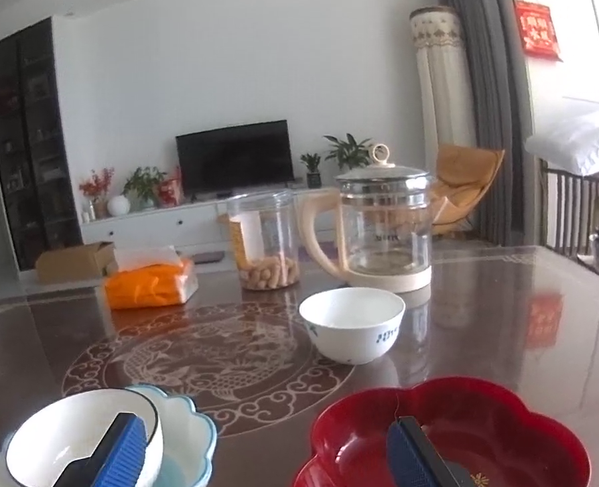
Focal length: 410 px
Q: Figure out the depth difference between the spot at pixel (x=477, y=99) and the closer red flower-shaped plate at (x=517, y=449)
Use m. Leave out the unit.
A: 2.38
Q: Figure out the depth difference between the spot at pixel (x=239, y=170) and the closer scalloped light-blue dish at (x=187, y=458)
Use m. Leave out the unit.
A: 2.86
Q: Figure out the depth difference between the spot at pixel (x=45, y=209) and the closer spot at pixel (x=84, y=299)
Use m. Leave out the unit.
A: 2.34
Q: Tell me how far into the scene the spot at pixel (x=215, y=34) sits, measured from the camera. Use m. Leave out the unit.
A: 2.95
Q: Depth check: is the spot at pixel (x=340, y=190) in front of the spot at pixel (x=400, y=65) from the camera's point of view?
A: Yes.
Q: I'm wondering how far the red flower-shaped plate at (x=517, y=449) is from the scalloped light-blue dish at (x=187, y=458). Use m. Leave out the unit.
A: 0.23
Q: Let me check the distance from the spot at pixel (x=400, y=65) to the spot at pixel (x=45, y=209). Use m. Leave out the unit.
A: 3.13
